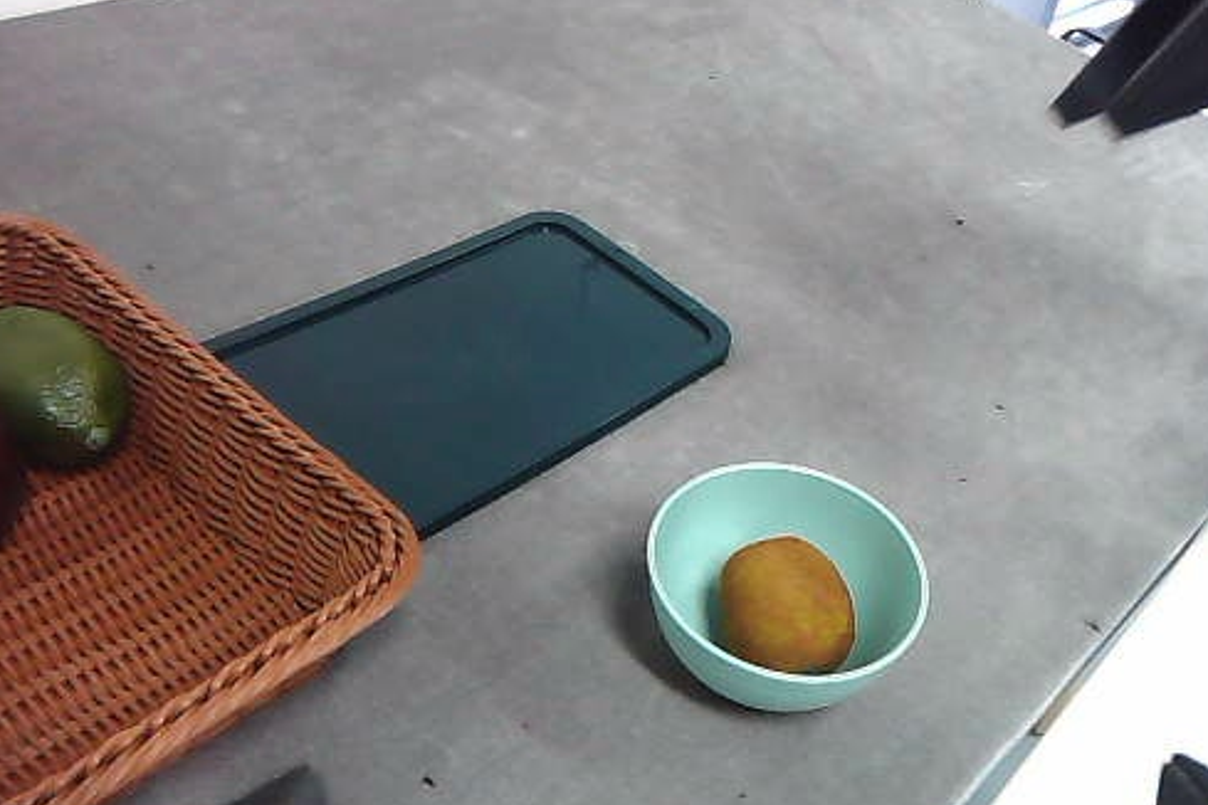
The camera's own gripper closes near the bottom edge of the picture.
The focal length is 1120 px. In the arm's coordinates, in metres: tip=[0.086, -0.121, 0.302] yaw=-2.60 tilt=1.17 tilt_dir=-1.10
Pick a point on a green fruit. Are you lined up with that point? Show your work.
Green fruit: pixel (45, 383)
Spot straight below the gripper: below the image
Error right in the image ≈ -0.251 m
Error up in the image ≈ 0.296 m
Image right, in the arm's axes = (cos(yaw), sin(yaw)) = (cos(-2.60), sin(-2.60)) = (-0.857, -0.516)
Image up, in the arm's axes = (-sin(yaw), cos(yaw)) = (0.516, -0.857)
Move = error right · image right + error up · image up = -0.251 · (-0.857, -0.516) + 0.296 · (0.516, -0.857) = (0.368, -0.124) m
Goal = tip + move = (0.086, -0.121) + (0.368, -0.124) = (0.454, -0.245) m
Length of the move = √(0.368² + (-0.124)²) = 0.388 m
Lined up (within 0.02 m)? 0.388 ≥ 0.02, so no
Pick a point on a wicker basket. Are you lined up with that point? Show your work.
Wicker basket: pixel (188, 598)
Spot straight below the gripper: below the image
Error right in the image ≈ -0.186 m
Error up in the image ≈ 0.238 m
Image right, in the arm's axes = (cos(yaw), sin(yaw)) = (cos(-2.60), sin(-2.60)) = (-0.857, -0.516)
Image up, in the arm's axes = (-sin(yaw), cos(yaw)) = (0.516, -0.857)
Move = error right · image right + error up · image up = -0.186 · (-0.857, -0.516) + 0.238 · (0.516, -0.857) = (0.282, -0.108) m
Goal = tip + move = (0.086, -0.121) + (0.282, -0.108) = (0.368, -0.229) m
Length of the move = √(0.282² + (-0.108)²) = 0.302 m
Lined up (within 0.02 m)? 0.302 ≥ 0.02, so no
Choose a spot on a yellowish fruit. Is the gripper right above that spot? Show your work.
Yellowish fruit: pixel (784, 603)
Spot straight below the gripper: below the image
Error right in the image ≈ 0.052 m
Error up in the image ≈ 0.242 m
Image right, in the arm's axes = (cos(yaw), sin(yaw)) = (cos(-2.60), sin(-2.60)) = (-0.857, -0.516)
Image up, in the arm's axes = (-sin(yaw), cos(yaw)) = (0.516, -0.857)
Move = error right · image right + error up · image up = 0.052 · (-0.857, -0.516) + 0.242 · (0.516, -0.857) = (0.080, -0.234) m
Goal = tip + move = (0.086, -0.121) + (0.080, -0.234) = (0.166, -0.355) m
Length of the move = √(0.080² + (-0.234)²) = 0.247 m
Lined up (within 0.02 m)? 0.247 ≥ 0.02, so no
